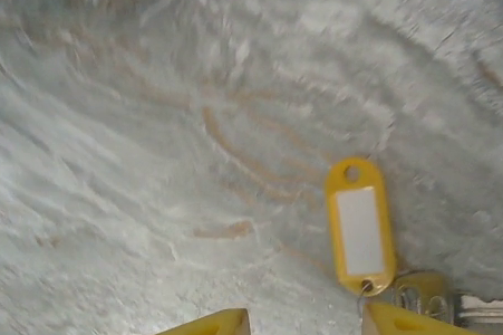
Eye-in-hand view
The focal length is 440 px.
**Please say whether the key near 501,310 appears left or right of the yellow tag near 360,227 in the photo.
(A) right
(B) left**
(A) right

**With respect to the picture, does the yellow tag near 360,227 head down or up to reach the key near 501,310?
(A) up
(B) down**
(B) down

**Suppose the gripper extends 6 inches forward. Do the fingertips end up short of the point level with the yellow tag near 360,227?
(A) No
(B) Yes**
(A) No

